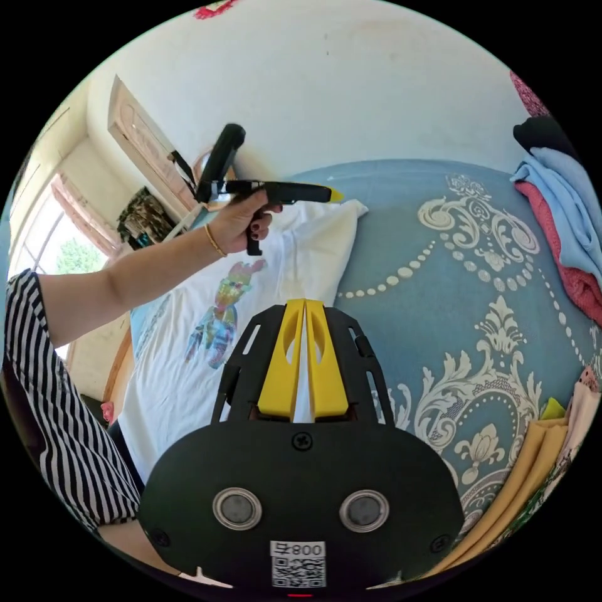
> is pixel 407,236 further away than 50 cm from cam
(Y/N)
N.
